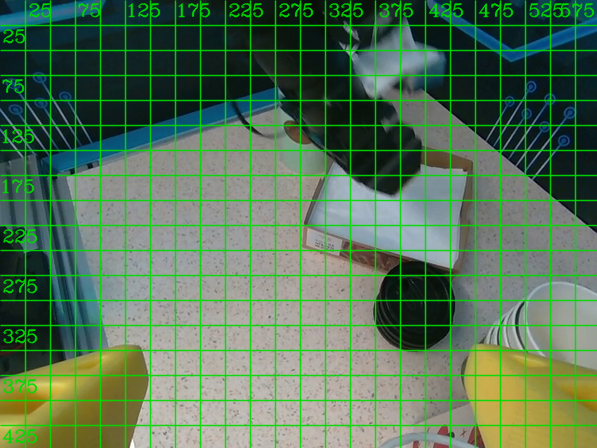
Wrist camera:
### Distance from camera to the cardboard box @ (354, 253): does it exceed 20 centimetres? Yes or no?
Yes

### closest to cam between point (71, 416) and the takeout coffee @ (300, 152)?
Point (71, 416)

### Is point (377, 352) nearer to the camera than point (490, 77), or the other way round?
Point (377, 352)

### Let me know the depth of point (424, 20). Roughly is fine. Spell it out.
Seventy-one centimetres

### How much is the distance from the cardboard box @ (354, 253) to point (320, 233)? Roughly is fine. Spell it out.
Five centimetres

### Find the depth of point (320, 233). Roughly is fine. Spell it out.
Forty-nine centimetres

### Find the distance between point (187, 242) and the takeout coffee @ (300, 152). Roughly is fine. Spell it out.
Twenty-two centimetres

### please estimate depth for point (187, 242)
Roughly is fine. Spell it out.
Fifty-four centimetres

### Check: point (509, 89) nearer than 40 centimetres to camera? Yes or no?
No

